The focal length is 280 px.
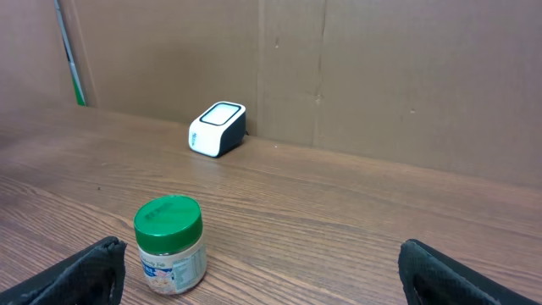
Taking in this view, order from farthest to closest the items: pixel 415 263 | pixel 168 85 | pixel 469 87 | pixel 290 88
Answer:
pixel 168 85 → pixel 290 88 → pixel 469 87 → pixel 415 263

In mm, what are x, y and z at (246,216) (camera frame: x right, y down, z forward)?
(-33, 97, 408)

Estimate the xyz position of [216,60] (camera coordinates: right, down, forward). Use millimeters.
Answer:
(-129, -225, 681)

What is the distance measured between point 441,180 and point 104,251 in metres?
0.574

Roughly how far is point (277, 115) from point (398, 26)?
30.6cm

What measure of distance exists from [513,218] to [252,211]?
1.314 ft

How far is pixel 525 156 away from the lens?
489mm

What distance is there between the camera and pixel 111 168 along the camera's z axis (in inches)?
21.00

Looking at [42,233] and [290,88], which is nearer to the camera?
[42,233]

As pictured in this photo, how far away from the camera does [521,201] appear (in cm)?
45.9

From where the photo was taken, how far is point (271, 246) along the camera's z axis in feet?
1.164

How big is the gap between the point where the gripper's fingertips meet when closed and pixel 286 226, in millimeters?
305

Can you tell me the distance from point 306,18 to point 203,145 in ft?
1.104

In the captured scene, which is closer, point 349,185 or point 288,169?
point 349,185

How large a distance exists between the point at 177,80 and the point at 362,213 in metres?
0.598

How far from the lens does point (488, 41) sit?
0.453m

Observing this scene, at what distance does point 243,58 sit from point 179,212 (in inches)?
18.15

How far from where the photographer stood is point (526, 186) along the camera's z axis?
0.502 metres

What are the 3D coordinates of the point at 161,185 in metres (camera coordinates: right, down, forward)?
(-0.189, 0.060, 0.482)

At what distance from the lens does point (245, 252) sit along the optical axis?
1.131 feet

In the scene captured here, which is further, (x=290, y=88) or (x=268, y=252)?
(x=290, y=88)

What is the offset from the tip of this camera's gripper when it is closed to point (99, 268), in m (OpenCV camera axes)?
(-0.050, 0.000, -0.014)

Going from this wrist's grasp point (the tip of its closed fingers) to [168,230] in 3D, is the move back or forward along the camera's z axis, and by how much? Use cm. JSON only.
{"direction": "forward", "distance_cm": 16.1}

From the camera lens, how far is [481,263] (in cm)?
33.6

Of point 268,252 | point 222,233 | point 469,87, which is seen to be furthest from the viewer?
point 469,87

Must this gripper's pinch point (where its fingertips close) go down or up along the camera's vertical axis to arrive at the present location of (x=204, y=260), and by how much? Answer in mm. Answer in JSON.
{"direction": "down", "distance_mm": 84}

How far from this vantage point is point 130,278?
1.000 ft
